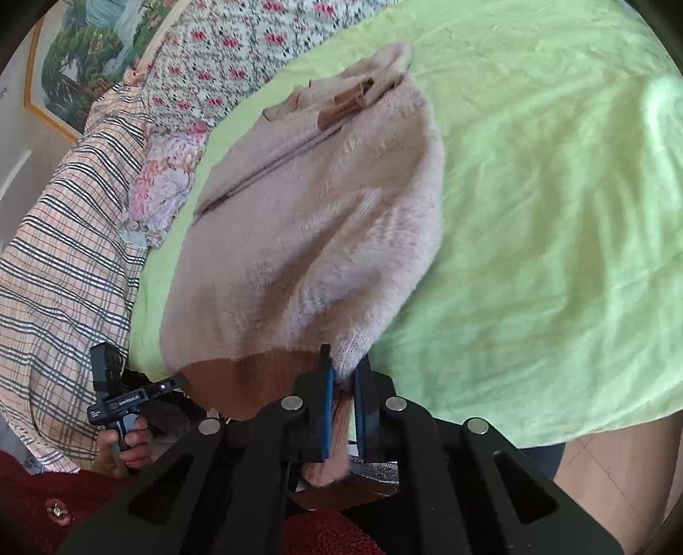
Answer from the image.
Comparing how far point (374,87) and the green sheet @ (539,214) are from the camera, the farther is point (374,87).
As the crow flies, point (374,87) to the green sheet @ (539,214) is 24.2 cm.
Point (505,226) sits 10.0 cm from the camera.
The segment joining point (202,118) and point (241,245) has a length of 68.7 cm.
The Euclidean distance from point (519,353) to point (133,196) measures 97.9 cm.
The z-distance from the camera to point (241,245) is 29.9 cm.
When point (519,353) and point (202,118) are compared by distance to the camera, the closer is point (519,353).
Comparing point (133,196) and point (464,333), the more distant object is point (133,196).
